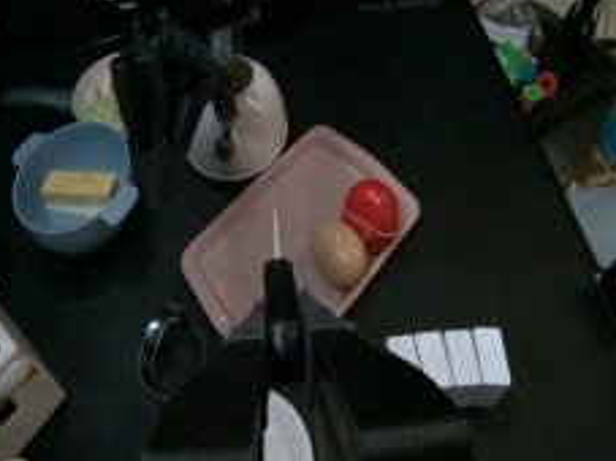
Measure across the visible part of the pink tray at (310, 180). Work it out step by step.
Physical size ≈ 22.8 cm
Edge pixels: (217, 328), (380, 165)
Size in pixels = √((380 - 217)² + (328 - 165)²) = 231 px
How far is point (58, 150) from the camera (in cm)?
46.4
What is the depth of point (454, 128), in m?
0.517
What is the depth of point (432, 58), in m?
0.578
